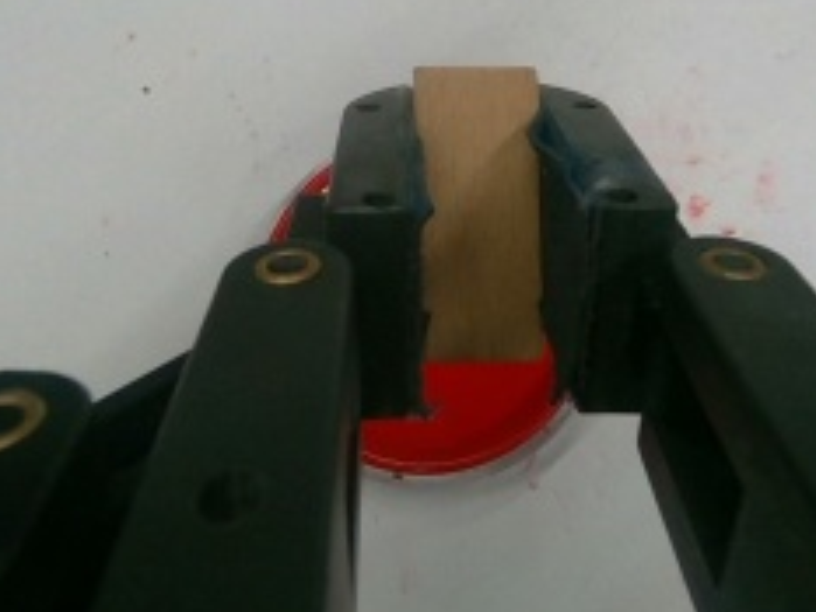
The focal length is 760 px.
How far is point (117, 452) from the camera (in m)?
0.068
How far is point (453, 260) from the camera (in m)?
0.102
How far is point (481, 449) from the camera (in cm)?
16.1
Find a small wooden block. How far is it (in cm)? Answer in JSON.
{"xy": [474, 103], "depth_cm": 10.5}
